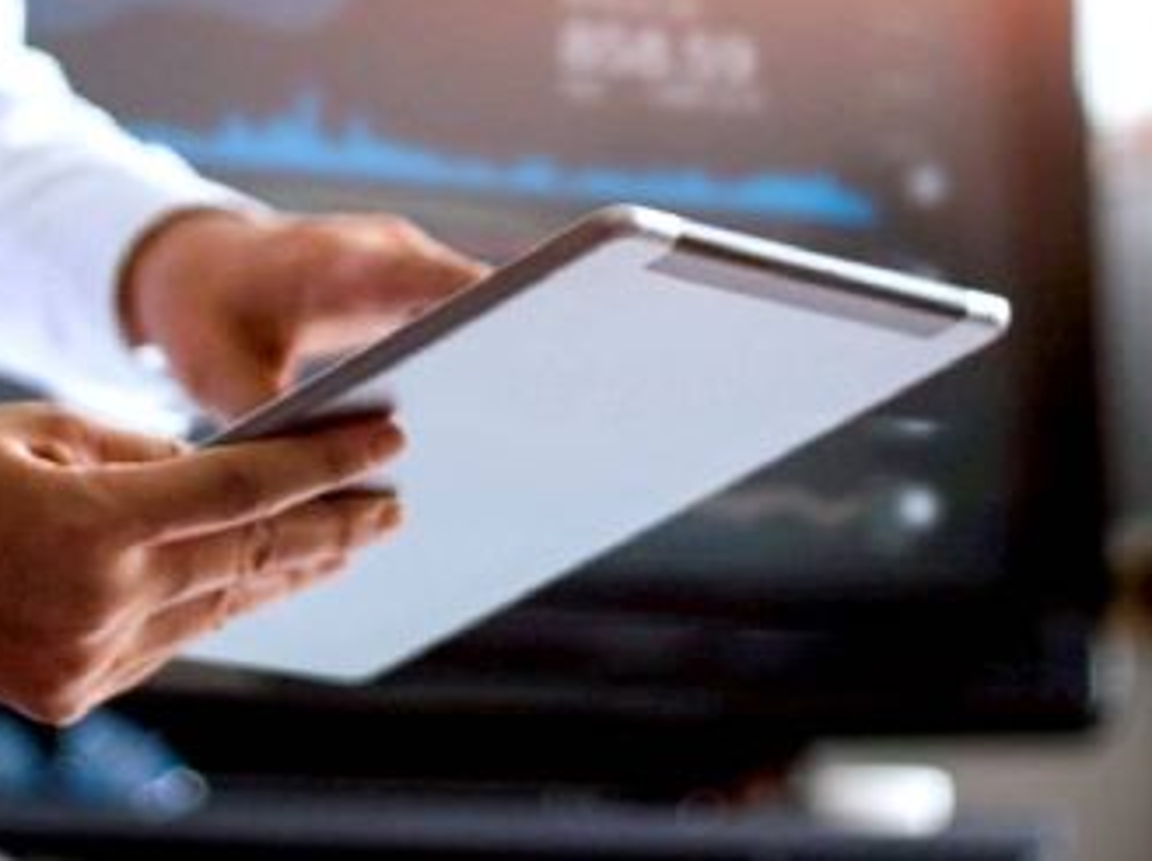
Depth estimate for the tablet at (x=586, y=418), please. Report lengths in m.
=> 1.330 metres.
